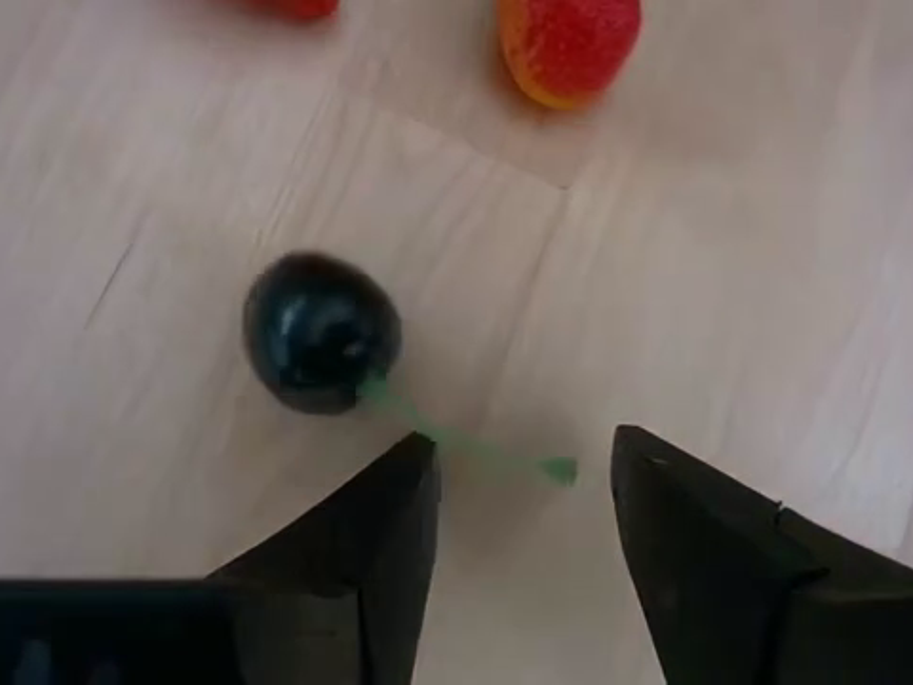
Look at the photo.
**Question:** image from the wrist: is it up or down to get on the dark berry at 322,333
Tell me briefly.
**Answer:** Up, in its own frame.

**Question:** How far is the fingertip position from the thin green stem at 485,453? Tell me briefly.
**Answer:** My estimate: 0.004 m.

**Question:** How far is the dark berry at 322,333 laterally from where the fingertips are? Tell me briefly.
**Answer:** 0.030 m to the left, approximately.

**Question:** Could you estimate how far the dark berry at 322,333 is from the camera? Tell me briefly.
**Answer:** The camera is 0.094 m from the dark berry at 322,333.

